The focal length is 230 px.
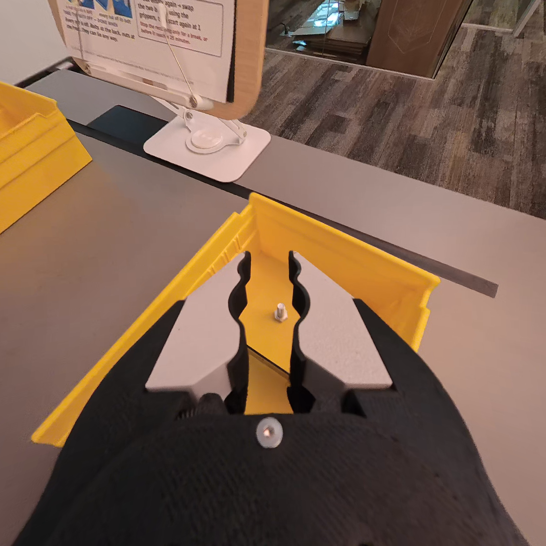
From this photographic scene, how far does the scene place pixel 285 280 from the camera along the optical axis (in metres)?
0.324

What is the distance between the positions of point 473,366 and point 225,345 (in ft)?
1.085

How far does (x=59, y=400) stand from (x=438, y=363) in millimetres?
445

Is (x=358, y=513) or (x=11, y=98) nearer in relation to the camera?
(x=358, y=513)

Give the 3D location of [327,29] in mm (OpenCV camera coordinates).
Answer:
(508, -2262, 2127)

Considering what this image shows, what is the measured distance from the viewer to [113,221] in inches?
15.07

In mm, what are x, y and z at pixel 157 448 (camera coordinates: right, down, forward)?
(-24, 37, 48)

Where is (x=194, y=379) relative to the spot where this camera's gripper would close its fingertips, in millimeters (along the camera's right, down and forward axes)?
(-21, 43, -88)

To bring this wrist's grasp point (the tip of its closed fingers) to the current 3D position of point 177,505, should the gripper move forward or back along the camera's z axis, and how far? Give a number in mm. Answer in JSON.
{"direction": "back", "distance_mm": 113}

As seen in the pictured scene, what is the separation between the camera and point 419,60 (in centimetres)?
185.8

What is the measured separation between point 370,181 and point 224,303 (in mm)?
415

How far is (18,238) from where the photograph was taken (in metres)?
0.371

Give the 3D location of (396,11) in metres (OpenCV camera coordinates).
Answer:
(0.923, -1.960, 1.715)

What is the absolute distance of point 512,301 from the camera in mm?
306

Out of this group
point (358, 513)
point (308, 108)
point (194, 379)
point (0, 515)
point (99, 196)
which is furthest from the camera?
point (308, 108)

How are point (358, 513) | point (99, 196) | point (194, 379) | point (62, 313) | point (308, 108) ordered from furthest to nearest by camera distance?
point (308, 108) > point (99, 196) > point (62, 313) > point (194, 379) > point (358, 513)

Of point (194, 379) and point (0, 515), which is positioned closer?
point (194, 379)

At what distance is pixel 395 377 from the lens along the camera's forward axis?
2.57 inches

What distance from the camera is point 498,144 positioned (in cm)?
152.5

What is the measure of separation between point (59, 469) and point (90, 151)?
0.606 meters

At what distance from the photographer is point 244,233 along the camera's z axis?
0.927ft

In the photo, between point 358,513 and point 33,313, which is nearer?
point 358,513

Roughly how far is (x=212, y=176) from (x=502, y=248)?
0.481m

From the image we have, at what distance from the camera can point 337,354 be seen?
72 mm

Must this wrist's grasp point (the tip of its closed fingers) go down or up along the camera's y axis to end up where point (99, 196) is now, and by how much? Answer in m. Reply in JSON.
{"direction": "up", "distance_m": 0.123}

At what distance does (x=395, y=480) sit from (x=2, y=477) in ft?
1.286

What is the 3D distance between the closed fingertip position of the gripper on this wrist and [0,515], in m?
0.364
